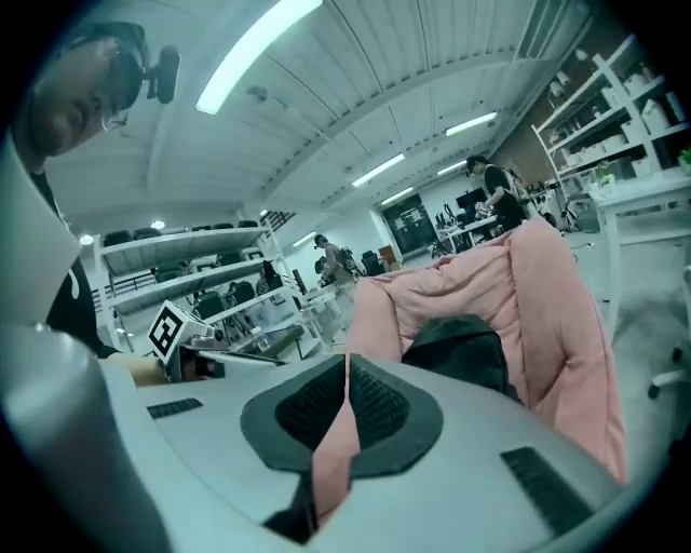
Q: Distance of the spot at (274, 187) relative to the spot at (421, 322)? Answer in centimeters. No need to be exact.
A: 328 centimeters
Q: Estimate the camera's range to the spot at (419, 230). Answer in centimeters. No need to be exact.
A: 497 centimeters
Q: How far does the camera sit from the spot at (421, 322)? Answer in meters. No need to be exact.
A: 0.46 meters
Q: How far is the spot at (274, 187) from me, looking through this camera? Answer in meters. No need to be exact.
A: 2.69 meters
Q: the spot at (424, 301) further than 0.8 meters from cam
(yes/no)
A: no
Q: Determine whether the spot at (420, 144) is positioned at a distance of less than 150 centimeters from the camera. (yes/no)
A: no
